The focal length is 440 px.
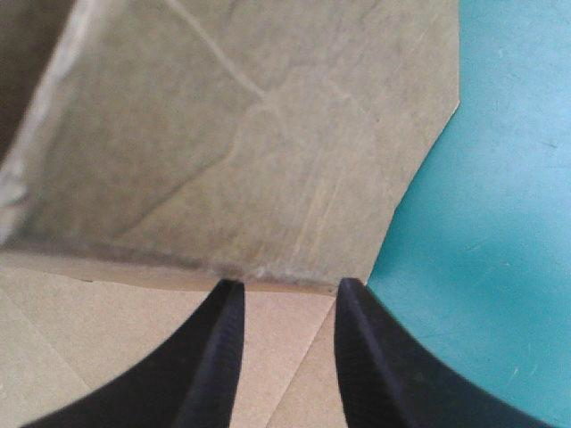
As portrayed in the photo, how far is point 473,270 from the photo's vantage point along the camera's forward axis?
204 mm

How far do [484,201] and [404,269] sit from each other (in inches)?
1.92

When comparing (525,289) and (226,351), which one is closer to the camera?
(226,351)

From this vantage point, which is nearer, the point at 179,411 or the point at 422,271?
the point at 179,411

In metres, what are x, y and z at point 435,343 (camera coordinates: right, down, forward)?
(0.071, 0.071, 0.209)

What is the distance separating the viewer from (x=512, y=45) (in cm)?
20.0

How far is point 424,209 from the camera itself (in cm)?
21.4

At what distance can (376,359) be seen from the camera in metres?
0.080

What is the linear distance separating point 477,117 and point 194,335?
172mm

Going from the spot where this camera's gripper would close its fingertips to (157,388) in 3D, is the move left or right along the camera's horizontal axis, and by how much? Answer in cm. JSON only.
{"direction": "left", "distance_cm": 2.1}

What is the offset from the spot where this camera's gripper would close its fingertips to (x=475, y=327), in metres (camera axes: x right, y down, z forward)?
(0.085, 0.029, 0.080)

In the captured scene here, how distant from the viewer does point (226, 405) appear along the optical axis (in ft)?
0.319

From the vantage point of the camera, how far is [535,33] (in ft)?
0.643

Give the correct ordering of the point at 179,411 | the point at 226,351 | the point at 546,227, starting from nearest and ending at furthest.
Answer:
the point at 179,411, the point at 226,351, the point at 546,227

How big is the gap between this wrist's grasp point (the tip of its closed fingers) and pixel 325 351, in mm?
122

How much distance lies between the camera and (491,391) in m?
0.199

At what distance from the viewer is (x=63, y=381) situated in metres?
0.317

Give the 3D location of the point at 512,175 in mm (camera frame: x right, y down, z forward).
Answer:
(102, -8, 198)

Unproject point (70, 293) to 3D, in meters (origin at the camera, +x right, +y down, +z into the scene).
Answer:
(-0.152, 0.071, 0.315)

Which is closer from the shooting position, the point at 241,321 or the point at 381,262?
the point at 241,321

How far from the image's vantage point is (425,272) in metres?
0.213

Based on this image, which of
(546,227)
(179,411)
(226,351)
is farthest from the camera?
(546,227)

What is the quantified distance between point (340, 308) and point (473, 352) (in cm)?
12.6

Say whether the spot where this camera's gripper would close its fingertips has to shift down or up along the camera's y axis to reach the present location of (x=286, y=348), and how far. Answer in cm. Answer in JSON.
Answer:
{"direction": "down", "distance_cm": 5.2}

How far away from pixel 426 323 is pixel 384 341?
139 mm
